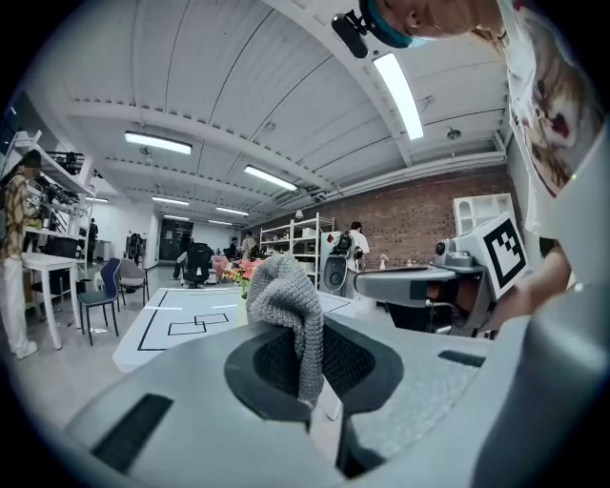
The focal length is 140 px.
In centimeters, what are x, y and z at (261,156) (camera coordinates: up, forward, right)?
(159.5, 240.1, -85.0)

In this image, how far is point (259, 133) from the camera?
2.036 m

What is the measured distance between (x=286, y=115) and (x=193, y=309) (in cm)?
244.5

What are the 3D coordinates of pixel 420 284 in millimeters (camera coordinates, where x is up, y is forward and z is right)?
(-37, 105, 99)

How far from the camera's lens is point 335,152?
2489 millimetres

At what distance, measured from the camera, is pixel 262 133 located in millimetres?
2034

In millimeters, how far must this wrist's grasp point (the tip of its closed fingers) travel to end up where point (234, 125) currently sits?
2798

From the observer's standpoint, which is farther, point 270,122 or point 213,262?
point 213,262

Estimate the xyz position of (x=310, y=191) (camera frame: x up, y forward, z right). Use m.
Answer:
(1.471, 4.017, 0.085)

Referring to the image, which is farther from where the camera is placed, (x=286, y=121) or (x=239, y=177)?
(x=239, y=177)

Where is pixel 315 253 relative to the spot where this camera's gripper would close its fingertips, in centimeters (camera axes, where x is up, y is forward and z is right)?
(-20.3, 325.9, 19.6)

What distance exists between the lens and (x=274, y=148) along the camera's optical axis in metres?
2.422

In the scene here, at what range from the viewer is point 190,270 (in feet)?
8.156

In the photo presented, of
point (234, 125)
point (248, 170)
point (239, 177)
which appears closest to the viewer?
point (234, 125)

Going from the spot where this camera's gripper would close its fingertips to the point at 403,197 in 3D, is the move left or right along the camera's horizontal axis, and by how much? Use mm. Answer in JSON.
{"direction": "right", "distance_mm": 2002}

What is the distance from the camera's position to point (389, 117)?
138.5cm

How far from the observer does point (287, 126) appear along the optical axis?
74.67 inches

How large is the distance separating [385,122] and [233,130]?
2326mm

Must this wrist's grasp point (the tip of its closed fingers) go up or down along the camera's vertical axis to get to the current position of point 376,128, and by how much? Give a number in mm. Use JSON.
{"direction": "up", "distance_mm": 1832}

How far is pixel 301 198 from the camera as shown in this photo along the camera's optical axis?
4121 mm

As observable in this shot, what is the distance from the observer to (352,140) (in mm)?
2133

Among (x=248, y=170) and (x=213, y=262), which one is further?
(x=213, y=262)

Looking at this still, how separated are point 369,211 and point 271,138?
8.356ft

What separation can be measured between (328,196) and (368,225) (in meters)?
1.287

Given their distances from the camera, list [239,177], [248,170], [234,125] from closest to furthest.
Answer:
[234,125] → [248,170] → [239,177]

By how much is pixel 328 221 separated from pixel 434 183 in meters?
2.525

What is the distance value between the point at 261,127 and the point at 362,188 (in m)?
2.381
